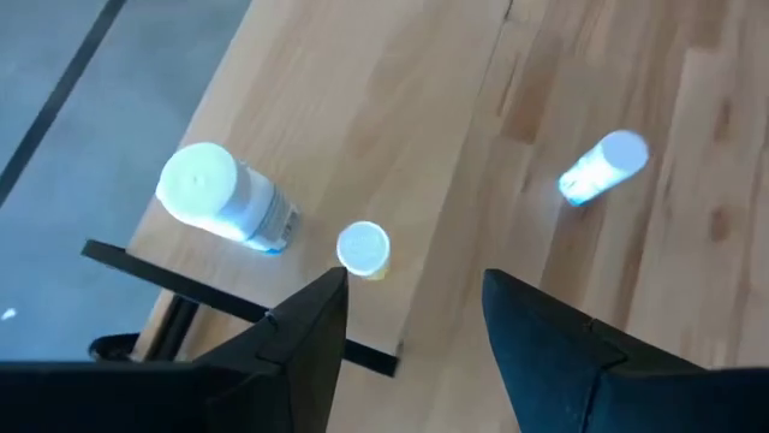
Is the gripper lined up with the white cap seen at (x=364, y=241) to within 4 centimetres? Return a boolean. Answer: True
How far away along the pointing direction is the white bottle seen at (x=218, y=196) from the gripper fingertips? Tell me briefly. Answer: 7.6 centimetres ahead.
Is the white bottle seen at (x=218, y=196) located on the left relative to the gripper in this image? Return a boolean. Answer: True
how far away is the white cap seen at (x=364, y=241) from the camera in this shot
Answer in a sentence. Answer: I'd say 19.2 centimetres.
